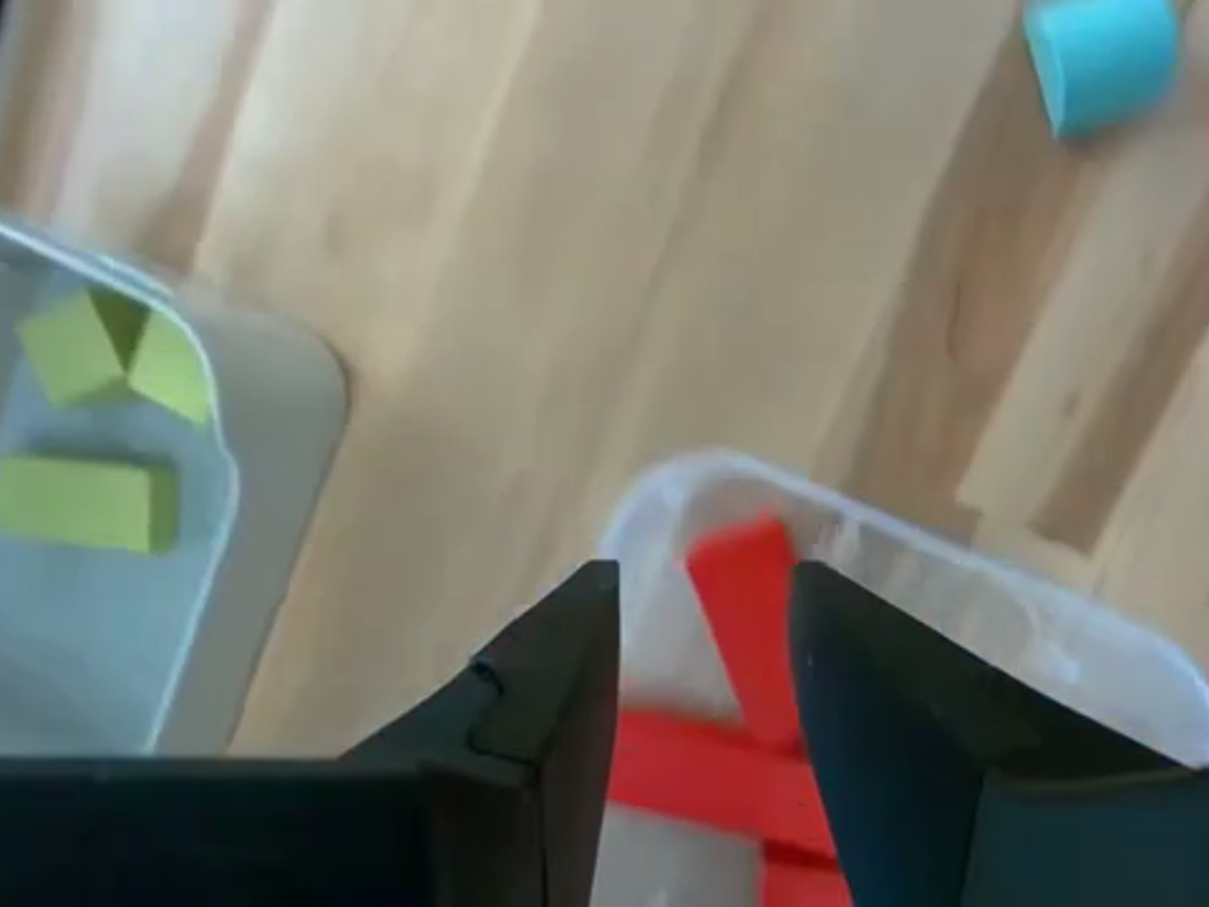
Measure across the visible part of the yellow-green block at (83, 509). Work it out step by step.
True span ≈ 3.1 cm
Opposite edges: (80, 546), (89, 461)
Span in the image = √((89 − 80)² + (546 − 461)²) = 85 px
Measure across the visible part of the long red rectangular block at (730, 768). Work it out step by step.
True span ≈ 3.1 cm
Opposite edges: (715, 828), (740, 731)
Span in the image = √((740 − 715)² + (828 − 731)²) = 100 px
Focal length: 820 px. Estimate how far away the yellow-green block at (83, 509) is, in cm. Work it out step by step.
Depth = focal length × true span ÷ span in the image = 820 × 3.1 ÷ 85 = 29.9 cm
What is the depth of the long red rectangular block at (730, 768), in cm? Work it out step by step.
Depth = focal length × true span ÷ span in the image = 820 × 3.1 ÷ 100 = 25.4 cm
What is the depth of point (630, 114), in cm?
25.1
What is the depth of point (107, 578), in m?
0.29
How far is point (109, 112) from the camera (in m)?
0.28
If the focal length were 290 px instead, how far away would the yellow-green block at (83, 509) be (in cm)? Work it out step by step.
Depth = focal length × true span ÷ span in the image = 290 × 3.1 ÷ 85 = 10.6 cm
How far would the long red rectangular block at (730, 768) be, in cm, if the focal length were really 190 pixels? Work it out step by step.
Depth = focal length × true span ÷ span in the image = 190 × 3.1 ÷ 100 = 5.9 cm
